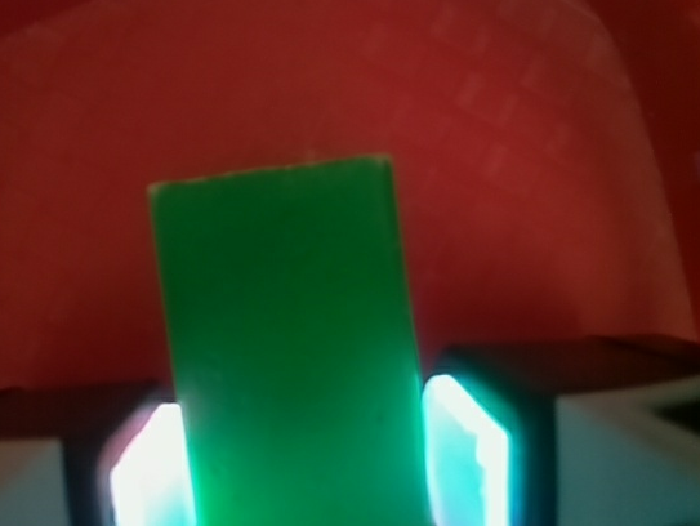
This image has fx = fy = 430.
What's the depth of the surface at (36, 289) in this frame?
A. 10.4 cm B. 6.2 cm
B

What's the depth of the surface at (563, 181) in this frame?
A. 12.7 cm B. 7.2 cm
B

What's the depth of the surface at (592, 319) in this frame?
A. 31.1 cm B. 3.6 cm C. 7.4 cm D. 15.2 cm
C

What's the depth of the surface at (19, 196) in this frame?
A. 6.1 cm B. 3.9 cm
A

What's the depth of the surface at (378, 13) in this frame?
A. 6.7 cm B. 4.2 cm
A

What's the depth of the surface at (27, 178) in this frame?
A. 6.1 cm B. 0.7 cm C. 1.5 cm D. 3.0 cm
A

